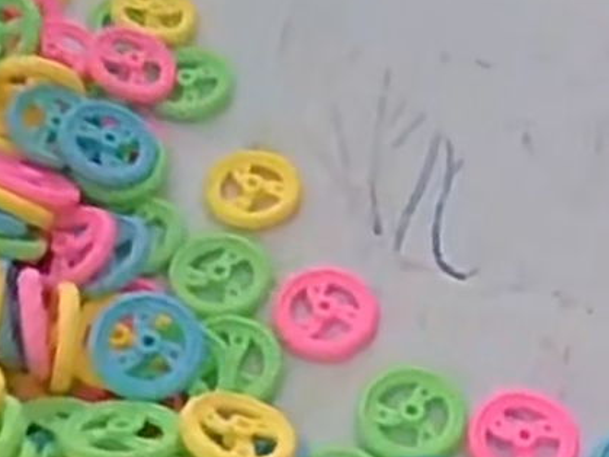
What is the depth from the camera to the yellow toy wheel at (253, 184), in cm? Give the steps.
Opposite edges: (203, 189), (302, 189)
Actual span across the view ≈ 3.1 cm
Apparent span = 302 - 203 = 99 px
Focal length ≈ 1160 px
Distance = focal length * actual span / apparent span = 1160 * 3.1 / 99 = 36.3 cm
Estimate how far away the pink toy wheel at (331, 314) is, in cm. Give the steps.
Opposite edges: (270, 312), (379, 312)
Actual span across the view ≈ 3.2 cm
Apparent span = 379 - 270 = 109 px
Distance = focal length * actual span / apparent span = 1160 * 3.2 / 109 = 34.1 cm
